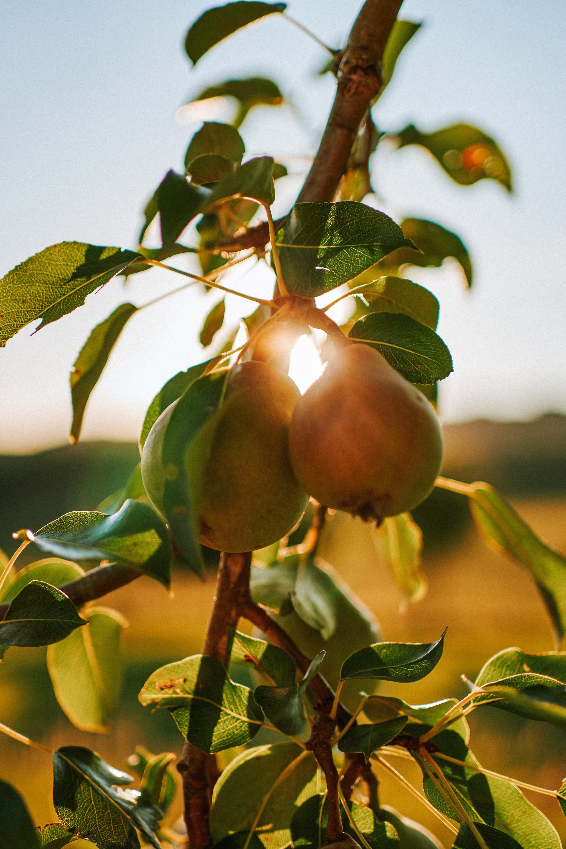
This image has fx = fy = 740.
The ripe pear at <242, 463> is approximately 6 cm in width.
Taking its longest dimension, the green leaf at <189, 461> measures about 7 cm.
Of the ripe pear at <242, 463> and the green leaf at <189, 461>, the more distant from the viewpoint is the ripe pear.
